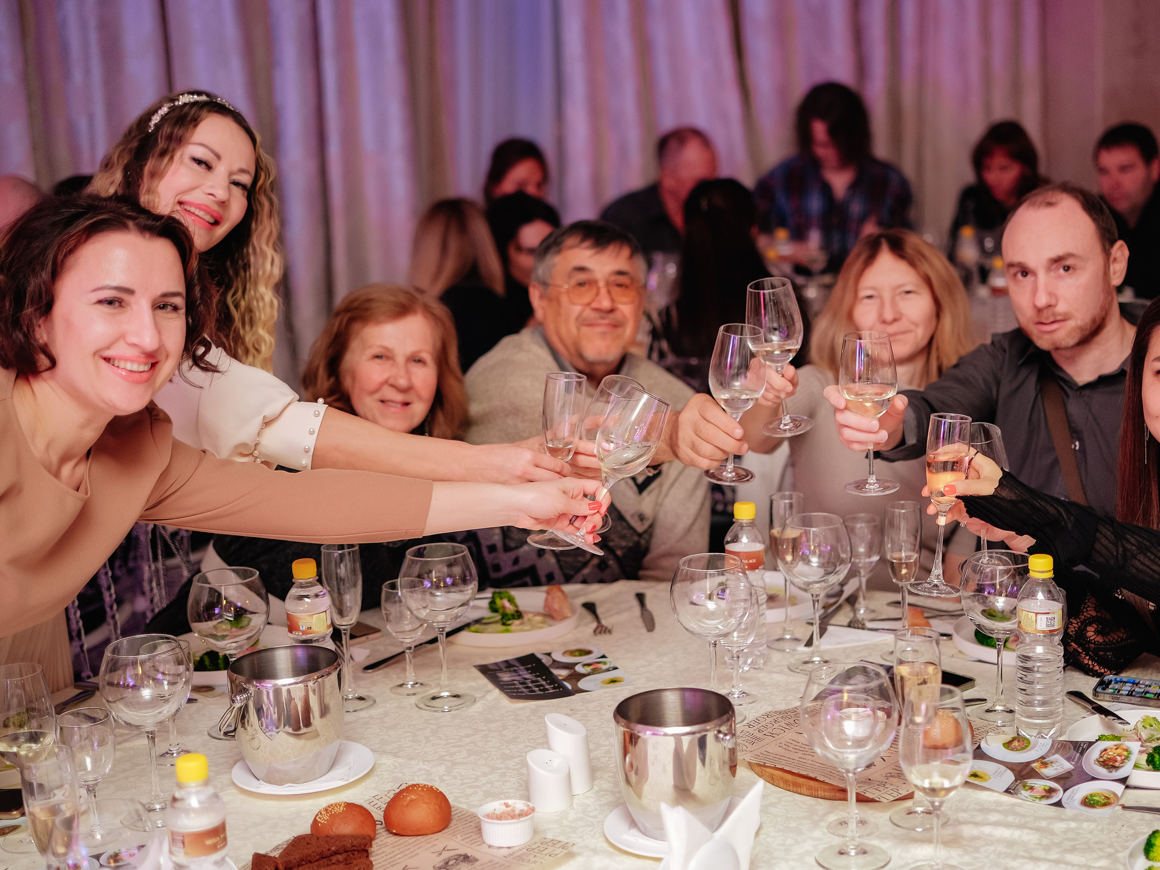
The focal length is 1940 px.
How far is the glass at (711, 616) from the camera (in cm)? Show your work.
Opposite edges: (694, 554), (717, 690)
Real span ≈ 17.9 cm
Span in the image = √((717 − 694)² + (690 − 554)²) = 138 px
Distance from the camera = focal length × real span ÷ span in the image = 1940 × 17.9 ÷ 138 = 251.6 cm
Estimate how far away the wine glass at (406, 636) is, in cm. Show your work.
Opposite edges: (399, 580), (412, 695)
Real span ≈ 16.2 cm
Span in the image = √((412 − 399)² + (695 − 580)²) = 116 px
Distance from the camera = focal length × real span ÷ span in the image = 1940 × 16.2 ÷ 116 = 270.9 cm
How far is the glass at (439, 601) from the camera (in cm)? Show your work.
Opposite edges: (438, 543), (438, 712)
Real span ≈ 23.2 cm
Span in the image = 712 − 543 = 169 px
Distance from the camera = focal length × real span ÷ span in the image = 1940 × 23.2 ÷ 169 = 266.3 cm
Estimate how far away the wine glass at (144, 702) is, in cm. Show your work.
Opposite edges: (176, 640), (154, 825)
Real span ≈ 21.8 cm
Span in the image = √((176 − 154)² + (825 − 640)²) = 186 px
Distance from the camera = focal length × real span ÷ span in the image = 1940 × 21.8 ÷ 186 = 227.4 cm
